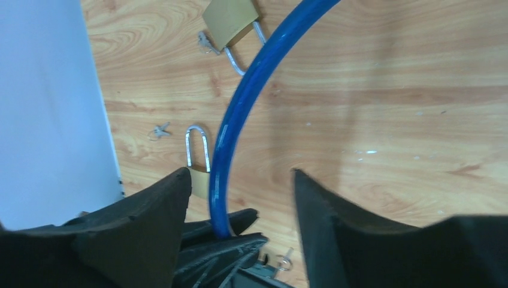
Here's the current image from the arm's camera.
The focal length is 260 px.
The straight-line distance between the gripper tips and the padlock at pixel [230, 15] is 21.1 cm.
